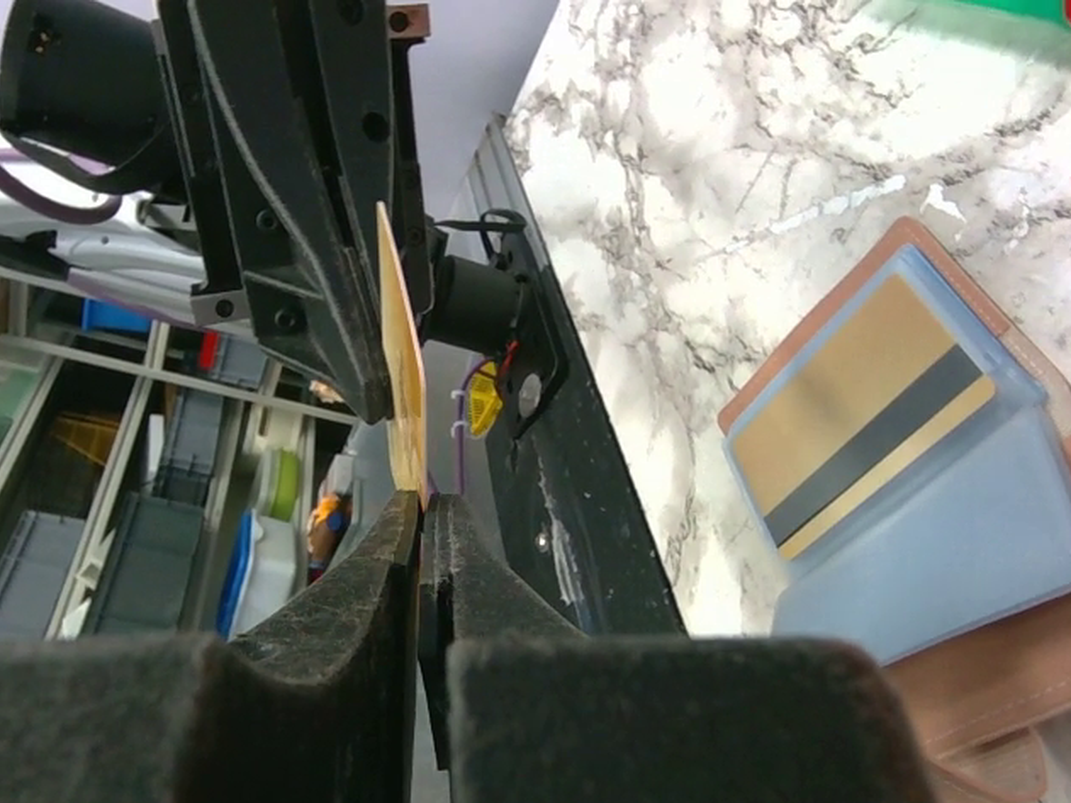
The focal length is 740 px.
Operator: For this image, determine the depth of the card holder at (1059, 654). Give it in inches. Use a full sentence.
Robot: The card holder at (1059, 654) is at a depth of 6.1 inches.
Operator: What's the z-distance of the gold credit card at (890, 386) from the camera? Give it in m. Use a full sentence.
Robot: The depth of the gold credit card at (890, 386) is 0.220 meters.
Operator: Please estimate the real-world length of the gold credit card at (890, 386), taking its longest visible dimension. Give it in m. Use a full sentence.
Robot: The longest visible dimension of the gold credit card at (890, 386) is 0.083 meters.
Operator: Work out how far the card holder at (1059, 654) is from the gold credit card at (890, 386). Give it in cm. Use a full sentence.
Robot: The distance of the card holder at (1059, 654) from the gold credit card at (890, 386) is about 8.8 centimeters.
